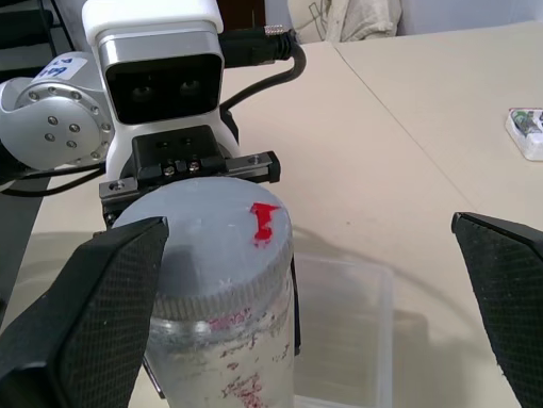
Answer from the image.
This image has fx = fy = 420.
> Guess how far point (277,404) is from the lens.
~0.137 meters
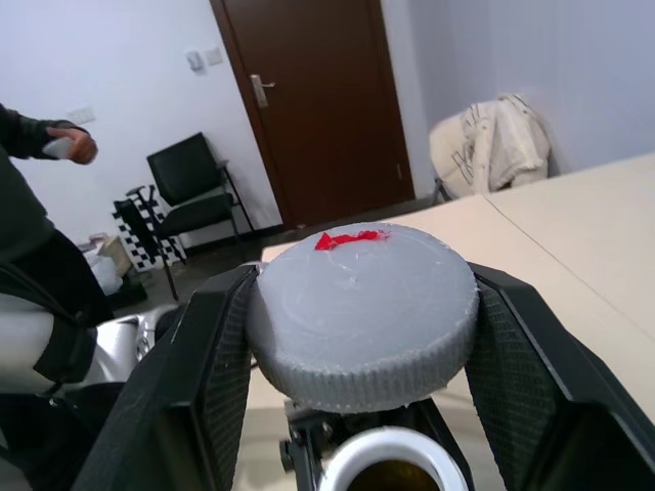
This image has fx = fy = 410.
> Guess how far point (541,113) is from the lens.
~1.129 meters
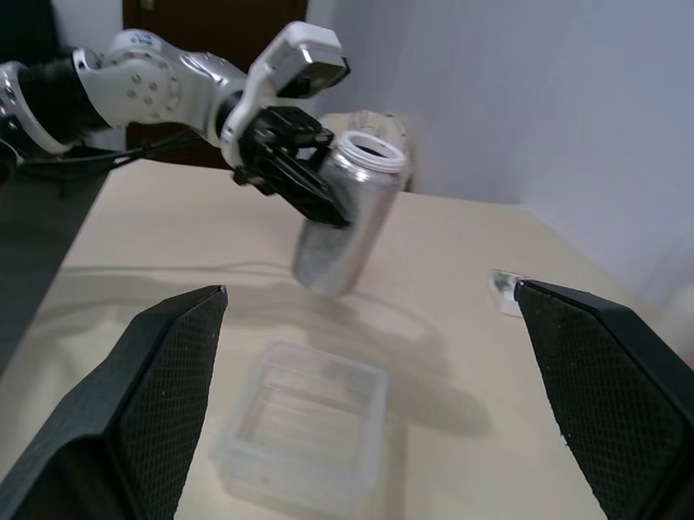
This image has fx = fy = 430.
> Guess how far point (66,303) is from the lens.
~0.384 meters
